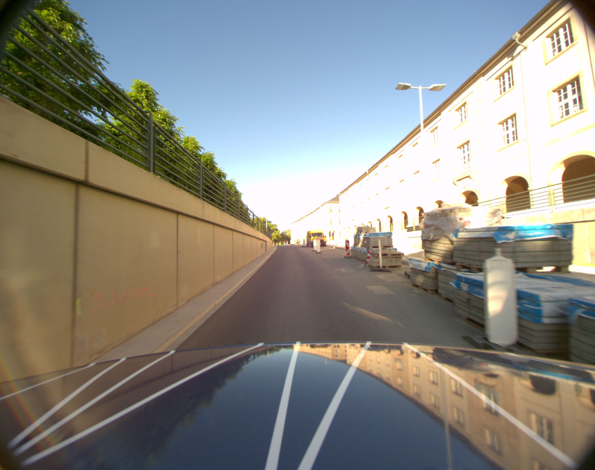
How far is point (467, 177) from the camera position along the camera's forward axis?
61.7 feet

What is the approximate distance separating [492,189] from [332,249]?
14515 millimetres

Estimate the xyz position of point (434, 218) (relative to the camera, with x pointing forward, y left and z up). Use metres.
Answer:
(4.81, -3.13, 0.44)

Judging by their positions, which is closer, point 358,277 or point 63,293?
point 63,293

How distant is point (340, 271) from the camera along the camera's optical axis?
9.28m

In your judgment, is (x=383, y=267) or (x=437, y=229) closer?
(x=437, y=229)

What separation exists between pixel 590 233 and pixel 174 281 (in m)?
14.1

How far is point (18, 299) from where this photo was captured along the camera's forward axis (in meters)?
1.89

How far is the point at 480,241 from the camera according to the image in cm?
351

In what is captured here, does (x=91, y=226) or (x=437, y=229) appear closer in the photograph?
(x=91, y=226)

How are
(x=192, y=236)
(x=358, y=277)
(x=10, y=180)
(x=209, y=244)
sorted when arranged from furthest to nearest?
(x=358, y=277), (x=209, y=244), (x=192, y=236), (x=10, y=180)

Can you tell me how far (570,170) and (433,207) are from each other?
10082mm

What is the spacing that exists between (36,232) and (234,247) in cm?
655

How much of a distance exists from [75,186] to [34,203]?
38cm

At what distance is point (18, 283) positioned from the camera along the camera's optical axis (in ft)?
6.20

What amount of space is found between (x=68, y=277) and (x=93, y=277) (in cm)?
28

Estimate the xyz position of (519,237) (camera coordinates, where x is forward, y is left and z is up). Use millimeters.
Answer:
(3196, -3374, -5)

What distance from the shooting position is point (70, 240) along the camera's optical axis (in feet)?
7.67

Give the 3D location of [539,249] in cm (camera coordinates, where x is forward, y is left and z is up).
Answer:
(322, -372, -18)

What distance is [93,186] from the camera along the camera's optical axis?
252 cm

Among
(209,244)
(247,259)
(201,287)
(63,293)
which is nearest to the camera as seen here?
(63,293)

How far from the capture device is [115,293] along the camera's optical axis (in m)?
2.88

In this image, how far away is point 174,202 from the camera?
417 centimetres
